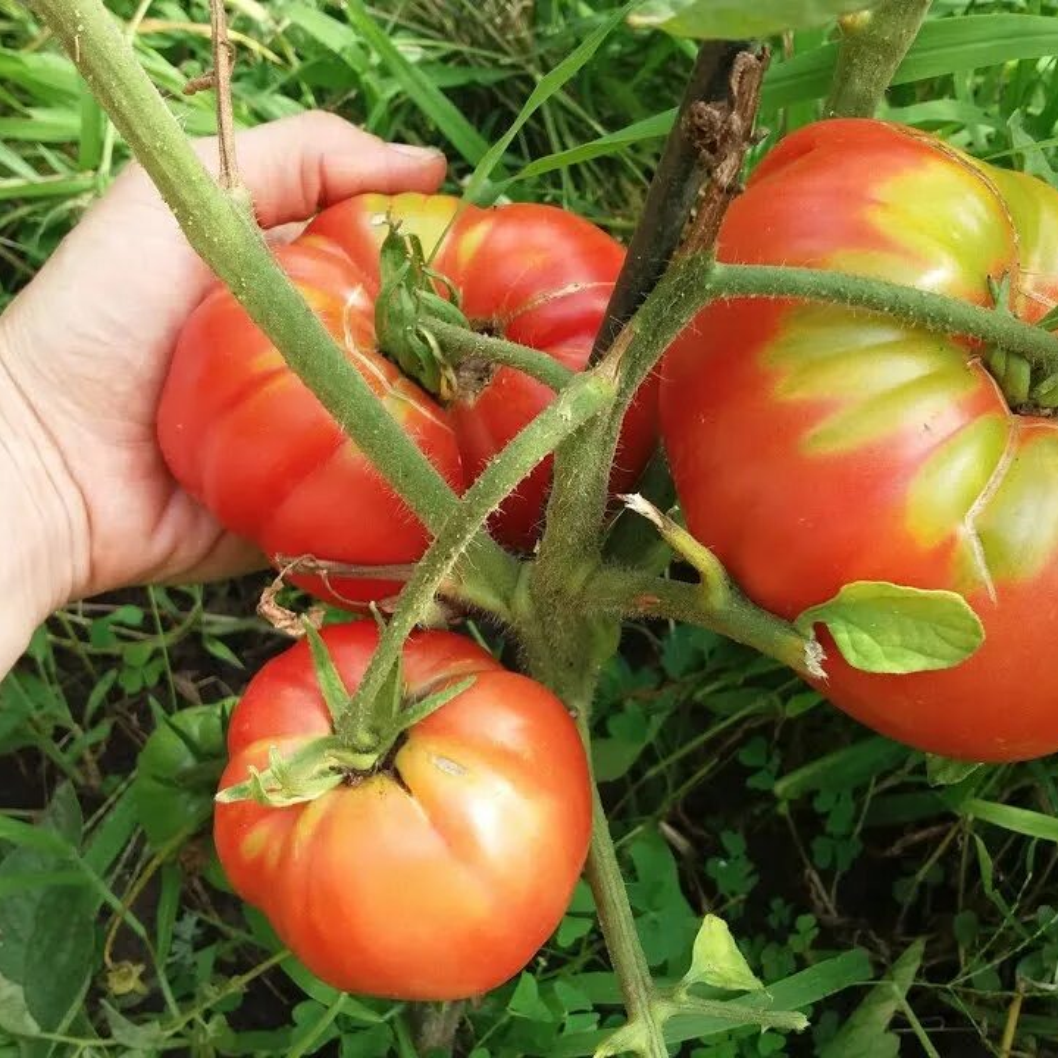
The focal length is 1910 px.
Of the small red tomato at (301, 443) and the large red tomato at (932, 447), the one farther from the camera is the small red tomato.
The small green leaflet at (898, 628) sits 348 millimeters from the camera.
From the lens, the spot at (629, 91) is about 618 millimeters away.
